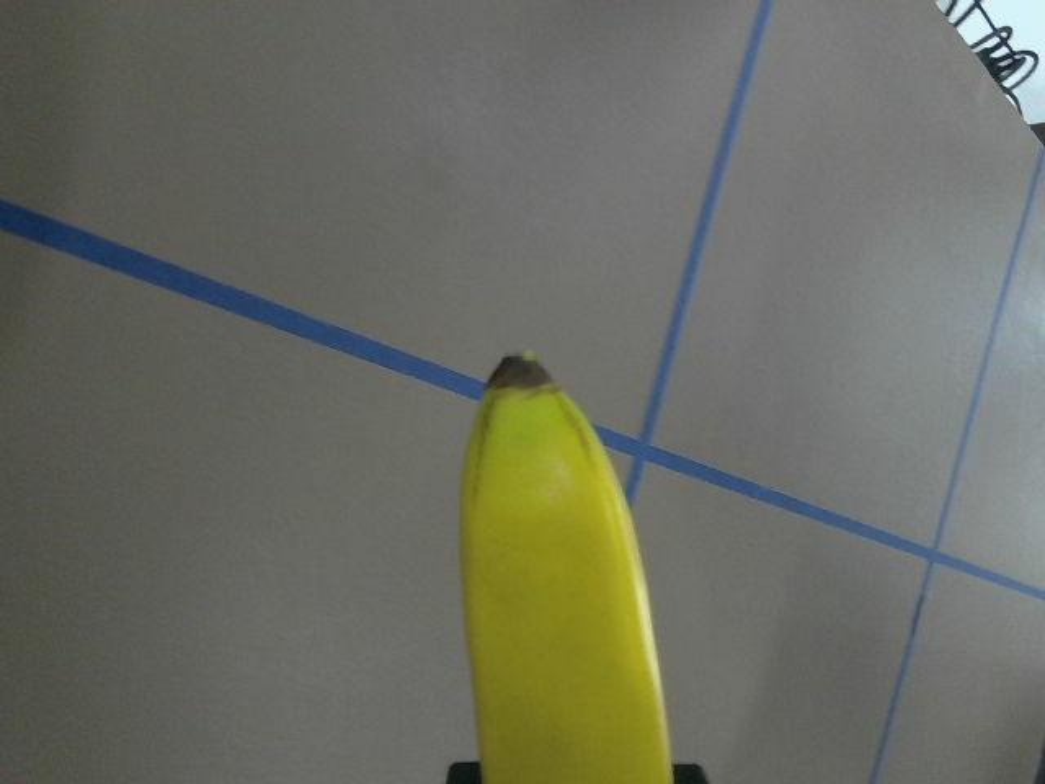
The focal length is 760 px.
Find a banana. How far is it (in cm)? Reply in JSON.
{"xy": [557, 605], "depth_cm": 13.7}
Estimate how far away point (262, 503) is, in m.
0.322
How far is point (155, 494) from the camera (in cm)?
29.9
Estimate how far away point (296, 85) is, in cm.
31.3
